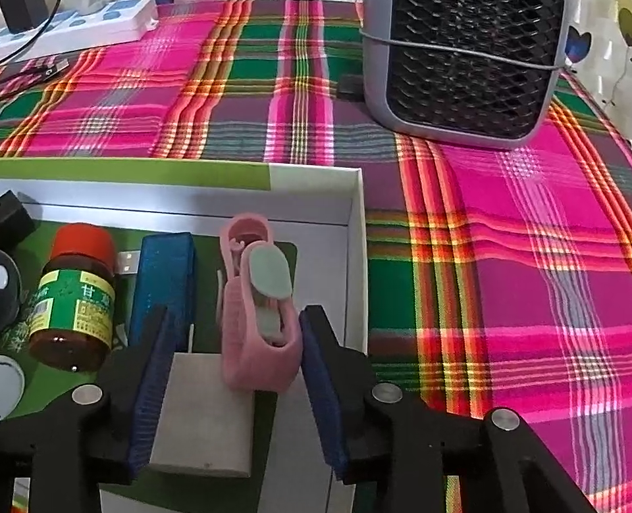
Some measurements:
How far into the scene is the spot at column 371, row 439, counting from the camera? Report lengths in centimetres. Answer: Approximately 7.7 cm
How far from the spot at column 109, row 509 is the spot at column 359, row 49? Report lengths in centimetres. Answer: Approximately 34.7 cm
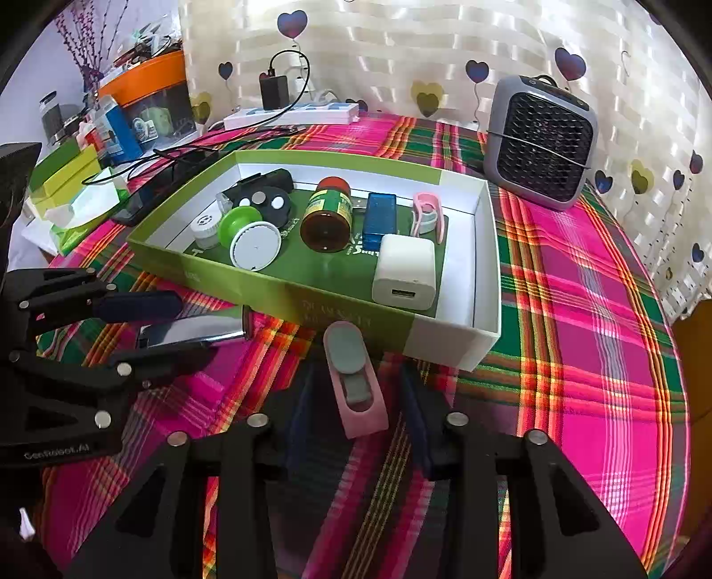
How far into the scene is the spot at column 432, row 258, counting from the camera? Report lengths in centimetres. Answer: Approximately 14.6 cm
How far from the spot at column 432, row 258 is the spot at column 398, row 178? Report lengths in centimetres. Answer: Approximately 9.7 cm
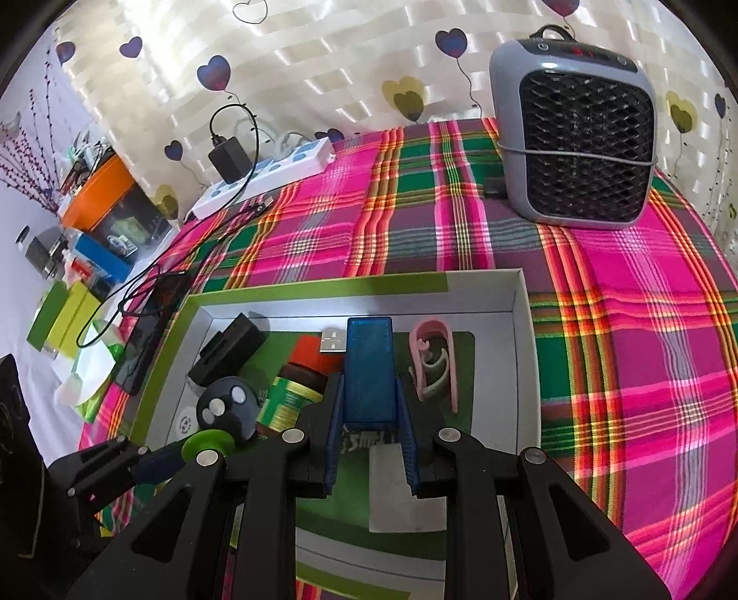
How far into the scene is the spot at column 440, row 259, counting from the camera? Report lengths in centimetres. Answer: Approximately 18.6 cm
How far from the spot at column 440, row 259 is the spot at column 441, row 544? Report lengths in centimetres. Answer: Approximately 16.8 cm
